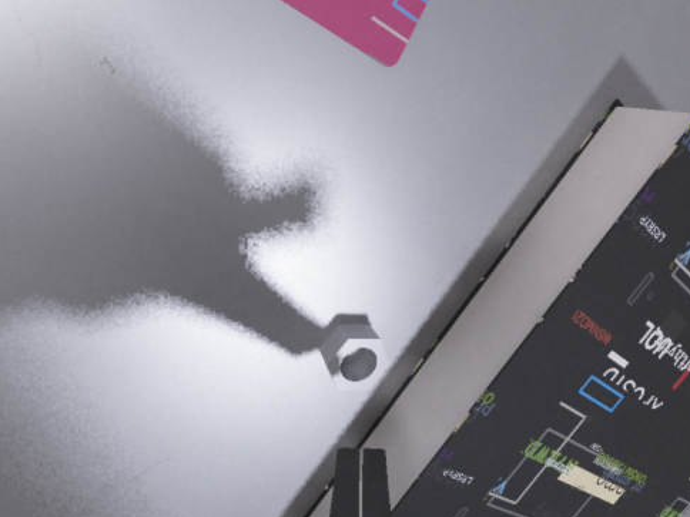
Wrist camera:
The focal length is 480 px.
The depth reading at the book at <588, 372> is 0.161 m.
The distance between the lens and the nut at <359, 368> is 0.165 m.
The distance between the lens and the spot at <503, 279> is 0.166 m.
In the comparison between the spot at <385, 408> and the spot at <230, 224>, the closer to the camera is the spot at <230, 224>.
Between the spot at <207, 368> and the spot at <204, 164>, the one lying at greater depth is the spot at <207, 368>.
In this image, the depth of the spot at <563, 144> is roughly 0.163 m.
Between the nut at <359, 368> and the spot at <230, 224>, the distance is 0.067 m.
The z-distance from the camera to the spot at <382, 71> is 0.134 m.
